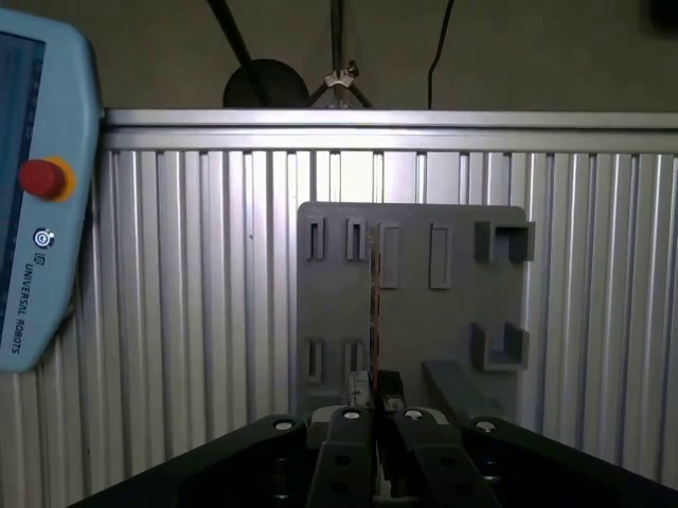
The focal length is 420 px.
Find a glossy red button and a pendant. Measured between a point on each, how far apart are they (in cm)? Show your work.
Glossy red button: pixel (42, 178), depth ~ 31.8 cm
Pendant: pixel (33, 212), depth ~ 33.8 cm
Offset across the image ~ 3.3 cm
Depth offset = 33.8 - 31.8 = 2.0 cm
Straight-line distance = sqrt(offset across the image**2 + depth offset**2) = sqrt(3.3**2 + 2.0**2) = 3.9 cm
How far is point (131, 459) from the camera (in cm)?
39.5
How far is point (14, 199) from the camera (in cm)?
34.0
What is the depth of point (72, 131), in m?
0.332
